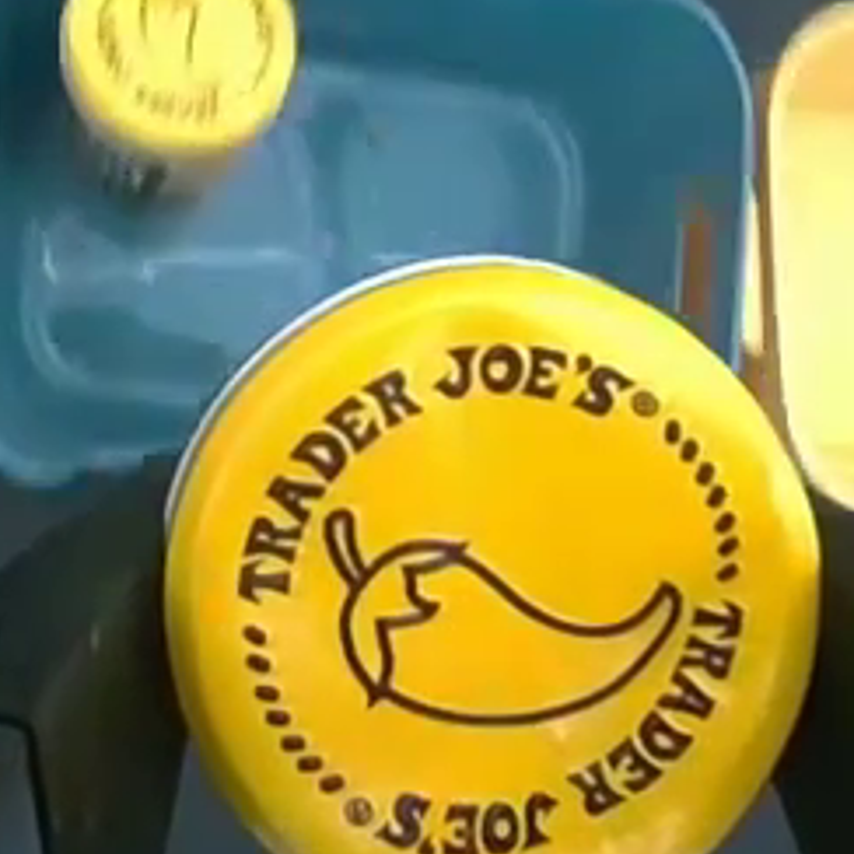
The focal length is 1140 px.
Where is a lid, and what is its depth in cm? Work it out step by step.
Location: (176, 5)
Endpoints: (64, 35), (295, 35)
Span in the image = 295 - 64 = 231 px
Actual span ≈ 4.9 cm
Distance from the camera = focal length · actual span / span in the image = 1140 · 4.9 / 231 = 24.2 cm
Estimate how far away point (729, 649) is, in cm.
8.1
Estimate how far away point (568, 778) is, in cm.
7.9
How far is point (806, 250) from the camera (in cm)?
40.2
